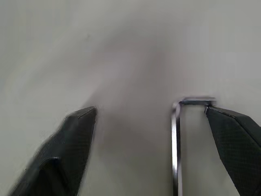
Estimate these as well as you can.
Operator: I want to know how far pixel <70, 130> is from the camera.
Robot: Roughly 6.9 centimeters from the viewpoint.
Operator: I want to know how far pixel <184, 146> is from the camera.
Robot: Roughly 9.4 centimeters from the viewpoint.
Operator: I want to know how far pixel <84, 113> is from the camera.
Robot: Roughly 8.5 centimeters from the viewpoint.
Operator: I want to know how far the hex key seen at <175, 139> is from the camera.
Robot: Roughly 9.5 centimeters from the viewpoint.
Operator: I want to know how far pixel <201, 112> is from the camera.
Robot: Roughly 9.8 centimeters from the viewpoint.
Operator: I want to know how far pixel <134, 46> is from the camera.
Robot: Roughly 10.9 centimeters from the viewpoint.
